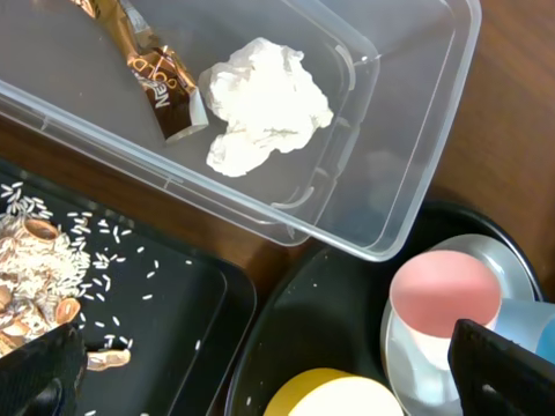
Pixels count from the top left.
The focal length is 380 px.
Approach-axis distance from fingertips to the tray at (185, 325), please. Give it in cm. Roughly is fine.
That'd be 14 cm.
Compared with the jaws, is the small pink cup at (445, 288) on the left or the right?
right
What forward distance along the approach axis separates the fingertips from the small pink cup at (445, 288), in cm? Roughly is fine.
About 17 cm along the axis.
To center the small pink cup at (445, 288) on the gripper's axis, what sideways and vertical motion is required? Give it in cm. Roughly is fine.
To center the small pink cup at (445, 288) on the tool axis, the gripper moves 14 cm to the right and 12 cm down.
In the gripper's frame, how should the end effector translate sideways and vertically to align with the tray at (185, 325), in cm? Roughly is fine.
Aligning the claw with the tray at (185, 325) in the tool frame takes 6 cm to the left and 13 cm down.
